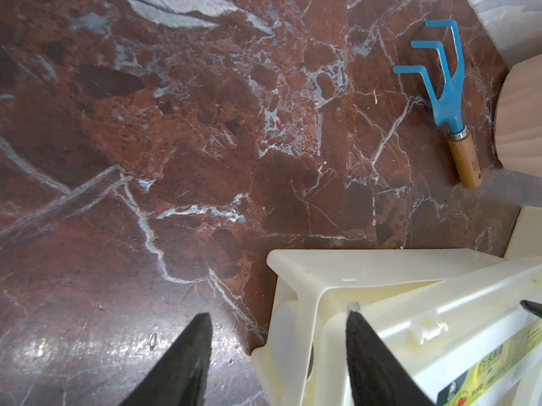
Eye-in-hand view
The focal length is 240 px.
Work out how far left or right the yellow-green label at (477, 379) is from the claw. 0.137 meters right
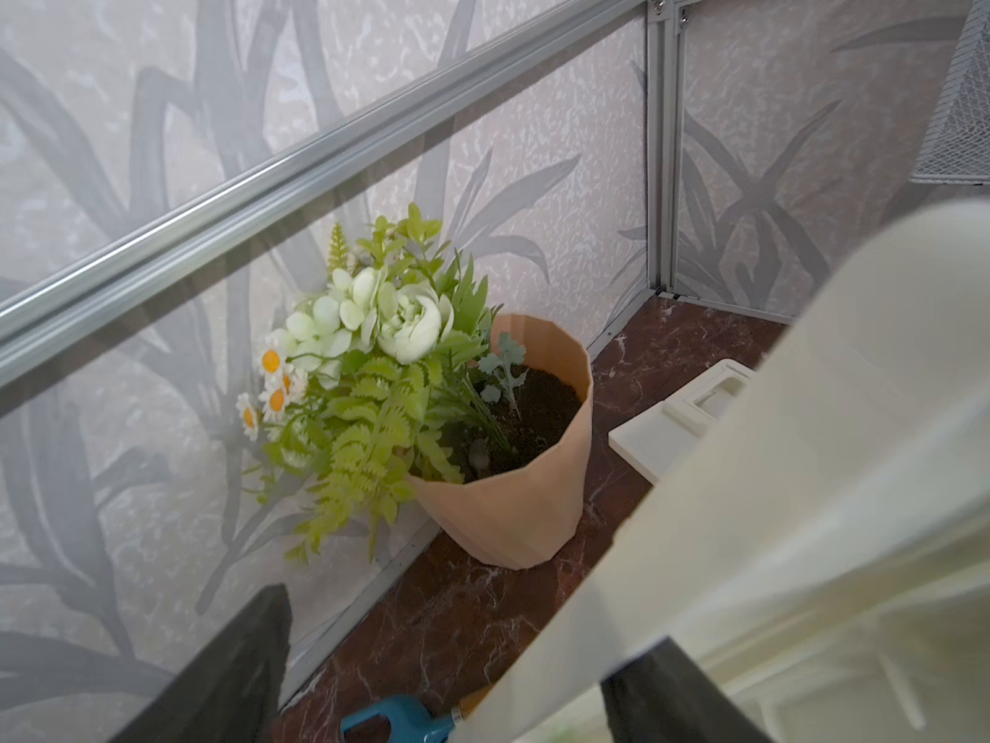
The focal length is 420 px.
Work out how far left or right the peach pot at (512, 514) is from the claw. 0.059 meters right
